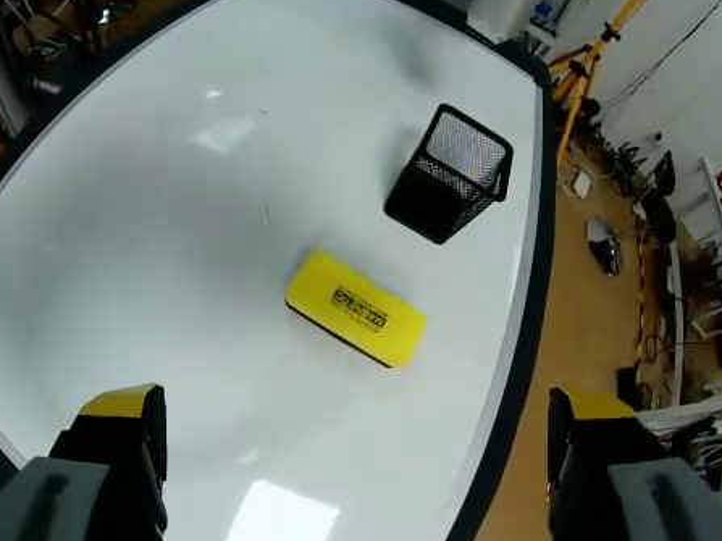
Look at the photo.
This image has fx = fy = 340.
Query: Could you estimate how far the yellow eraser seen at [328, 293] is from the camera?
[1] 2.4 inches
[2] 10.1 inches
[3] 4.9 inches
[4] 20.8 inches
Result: 2
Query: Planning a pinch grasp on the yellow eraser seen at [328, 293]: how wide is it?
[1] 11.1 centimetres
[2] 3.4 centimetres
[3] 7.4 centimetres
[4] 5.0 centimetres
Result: 4
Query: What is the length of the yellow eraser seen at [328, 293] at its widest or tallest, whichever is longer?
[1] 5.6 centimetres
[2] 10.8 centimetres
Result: 2
